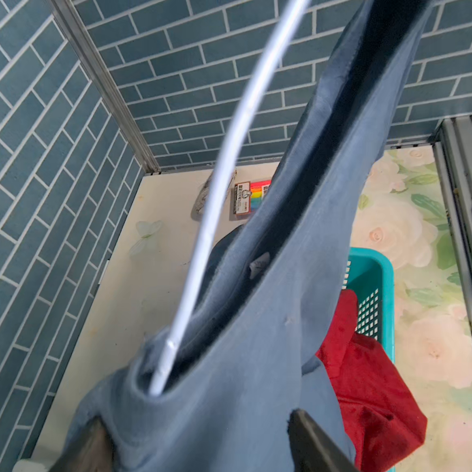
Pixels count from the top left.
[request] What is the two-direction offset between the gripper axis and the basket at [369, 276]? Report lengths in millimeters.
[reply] right: 249, down: 112
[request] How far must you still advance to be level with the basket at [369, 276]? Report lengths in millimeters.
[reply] 285
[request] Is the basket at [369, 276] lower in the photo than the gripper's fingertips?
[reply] no
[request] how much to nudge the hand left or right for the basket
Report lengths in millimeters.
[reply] right: 249
